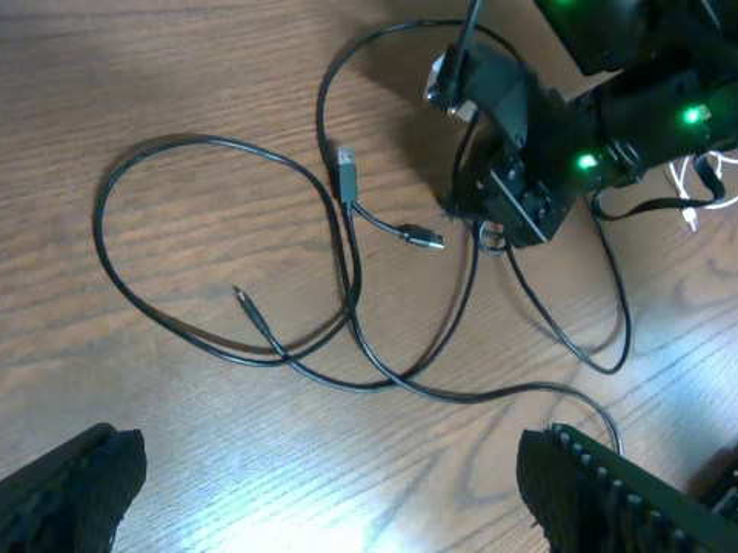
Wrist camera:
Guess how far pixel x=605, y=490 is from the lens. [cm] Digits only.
7.6
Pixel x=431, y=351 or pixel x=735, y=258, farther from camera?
pixel x=735, y=258
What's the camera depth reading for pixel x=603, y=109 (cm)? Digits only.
28.0
